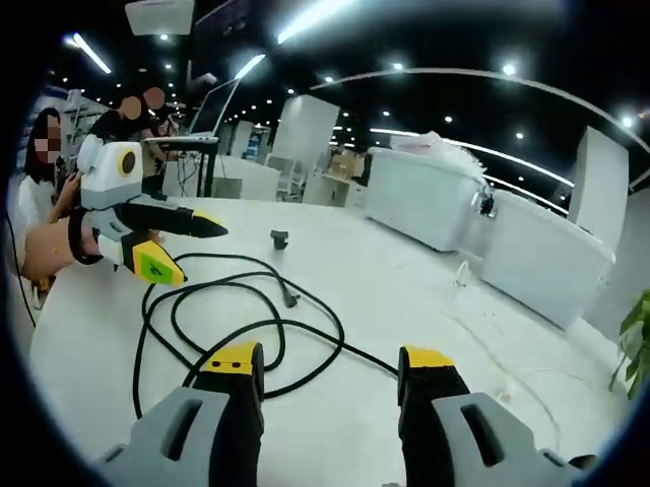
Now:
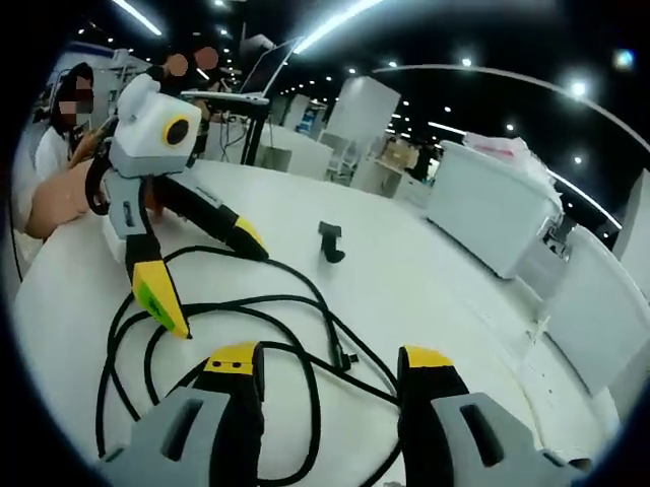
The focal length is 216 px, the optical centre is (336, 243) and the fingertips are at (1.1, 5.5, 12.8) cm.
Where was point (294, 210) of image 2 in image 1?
[250, 226]
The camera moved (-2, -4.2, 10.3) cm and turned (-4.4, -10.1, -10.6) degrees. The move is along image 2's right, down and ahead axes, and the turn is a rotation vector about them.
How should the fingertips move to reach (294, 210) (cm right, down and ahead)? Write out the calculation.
Match in image 1: (250, 226)
Lens distortion: too large to triangulate
Estimated depth ~ 34.8 cm
Right of the camera ~ -7.0 cm
Down from the camera ~ -5.5 cm
From the fingertips = (right, down, depth) - fingertips = (-7.0, -5.5, 34.8) - (1.1, 5.5, 12.8) = (-8.1, -11.0, 22.0) cm
Between the fingers? no
